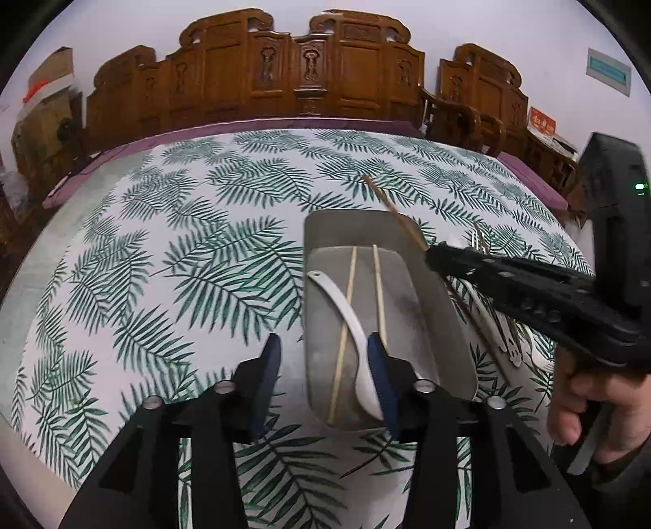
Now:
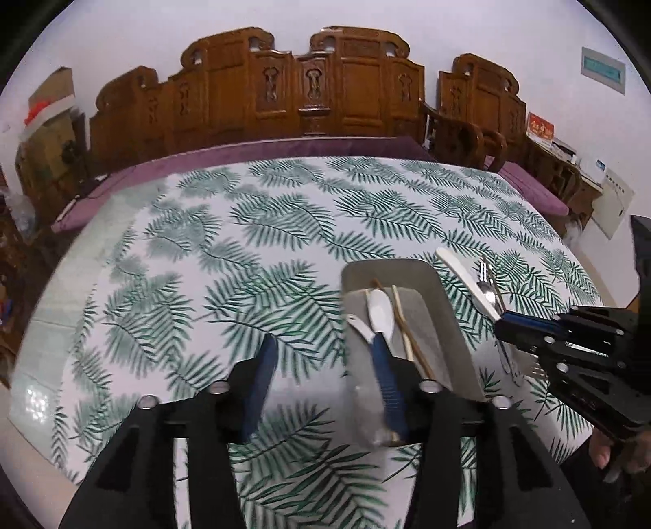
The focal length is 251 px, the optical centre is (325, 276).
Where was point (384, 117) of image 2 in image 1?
[381, 101]
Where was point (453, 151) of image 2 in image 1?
[451, 136]
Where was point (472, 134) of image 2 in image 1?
[470, 118]
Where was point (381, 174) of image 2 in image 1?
[369, 145]
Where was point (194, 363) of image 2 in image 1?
[142, 319]
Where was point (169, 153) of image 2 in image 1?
[163, 130]
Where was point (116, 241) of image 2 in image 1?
[95, 206]
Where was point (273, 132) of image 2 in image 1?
[267, 111]
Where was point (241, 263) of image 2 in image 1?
[207, 219]
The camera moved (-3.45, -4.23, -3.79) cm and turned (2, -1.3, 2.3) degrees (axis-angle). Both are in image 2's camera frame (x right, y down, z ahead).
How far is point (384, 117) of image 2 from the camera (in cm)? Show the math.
Same point in image 1: (381, 101)
Lens distortion: too large to triangulate
Depth by eye ≈ 109.8 cm
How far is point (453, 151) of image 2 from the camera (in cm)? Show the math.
Same point in image 1: (451, 136)
Lens distortion: too large to triangulate
Depth by eye ≈ 85.1 cm
